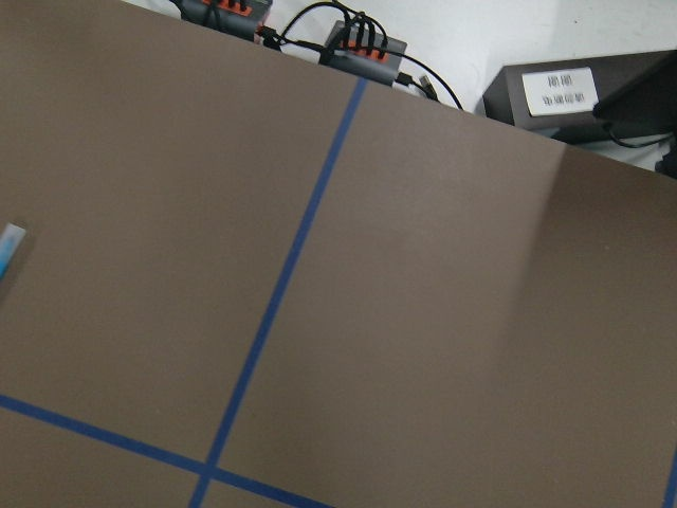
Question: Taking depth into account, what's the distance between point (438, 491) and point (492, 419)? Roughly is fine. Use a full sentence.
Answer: The distance of point (438, 491) from point (492, 419) is about 0.08 m.

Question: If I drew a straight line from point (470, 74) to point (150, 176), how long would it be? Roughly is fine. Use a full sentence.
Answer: The distance separating point (470, 74) and point (150, 176) is roughly 0.37 m.

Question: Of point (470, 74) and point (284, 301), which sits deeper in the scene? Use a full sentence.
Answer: For point (470, 74) versus point (284, 301), the deeper object is point (470, 74).

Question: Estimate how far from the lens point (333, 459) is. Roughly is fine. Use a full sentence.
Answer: In this image, the depth of point (333, 459) is roughly 0.42 m.

